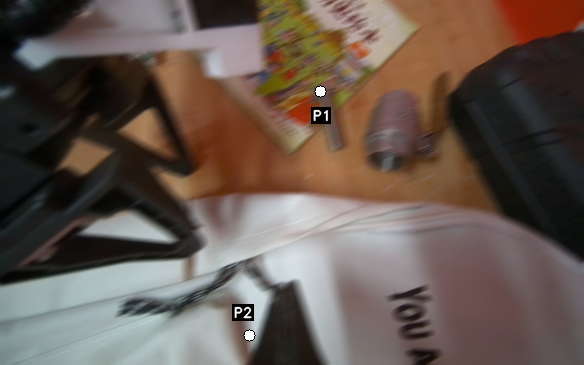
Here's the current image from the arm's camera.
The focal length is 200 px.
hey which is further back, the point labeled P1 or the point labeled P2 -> point labeled P1
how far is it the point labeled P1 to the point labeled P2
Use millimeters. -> 207
